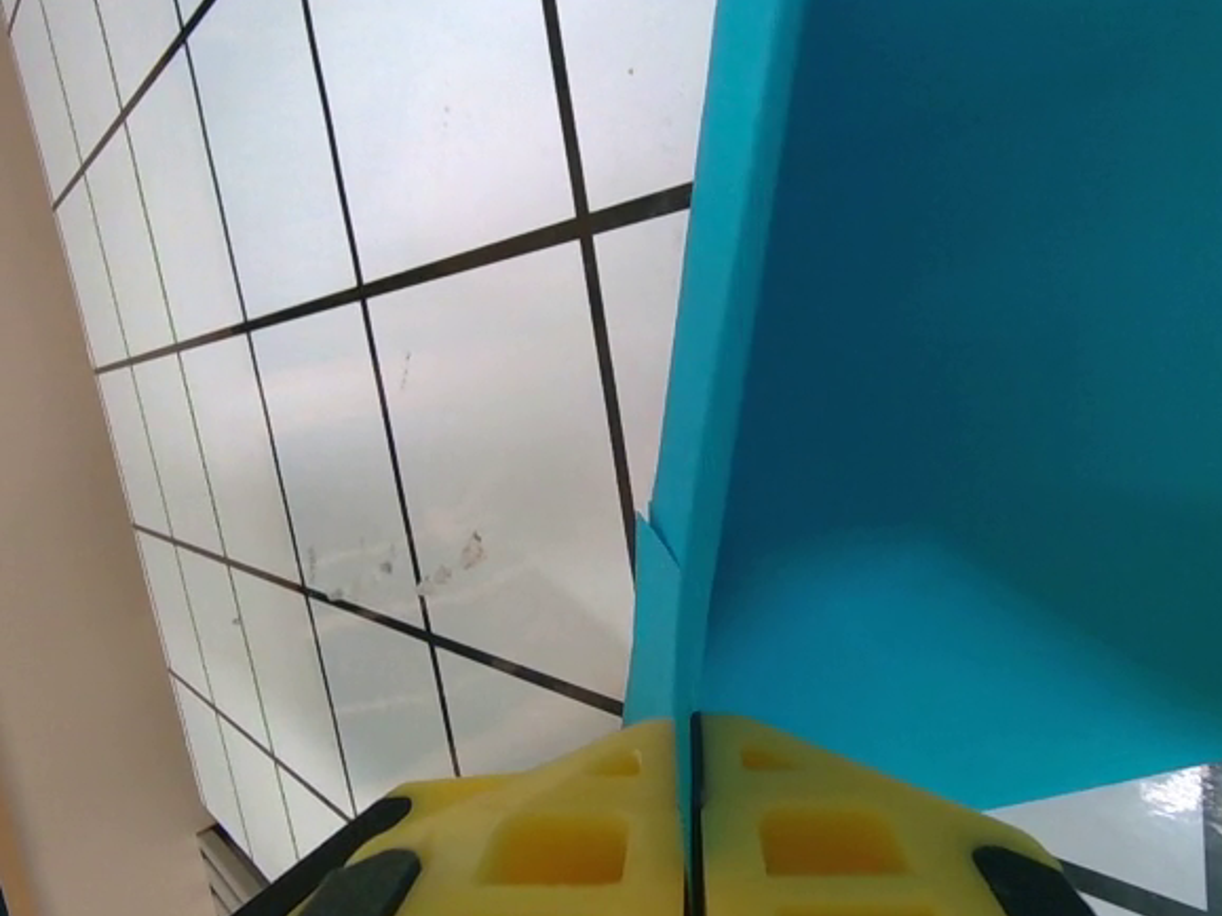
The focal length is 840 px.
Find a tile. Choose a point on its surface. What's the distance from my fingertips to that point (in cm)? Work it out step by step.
Where the fingertips would meet: at (693, 762), depth: about 9.3 cm
Tile: at (486, 349), depth: about 18.8 cm
Ahead = object depth - fingertip depth = 18.8 - 9.3 = 9.5 cm
Right of the fingertips: about -4.5 cm
Down from the fingertips: about -5.8 cm
Distance = sqrt(ahead^2 + right^2 + down^2) = sqrt(9.5^2 + (-4.5)^2 + (-5.8)^2) = 12.0 cm
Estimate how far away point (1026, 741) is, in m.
0.105
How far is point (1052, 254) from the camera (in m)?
0.090
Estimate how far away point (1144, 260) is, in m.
0.085
